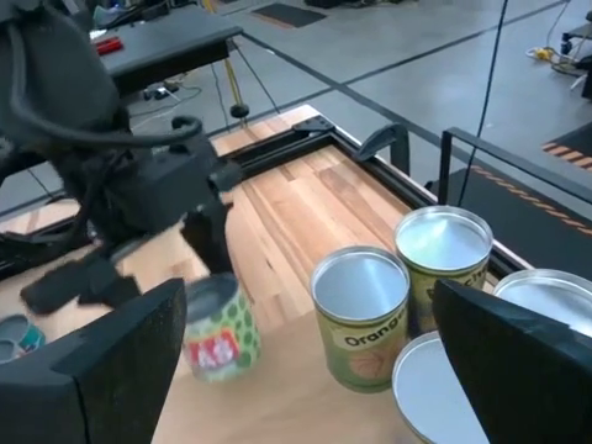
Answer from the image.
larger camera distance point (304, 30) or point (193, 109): point (304, 30)
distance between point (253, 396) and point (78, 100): 0.26 meters
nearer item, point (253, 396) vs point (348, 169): point (253, 396)
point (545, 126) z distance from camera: 2.20 meters
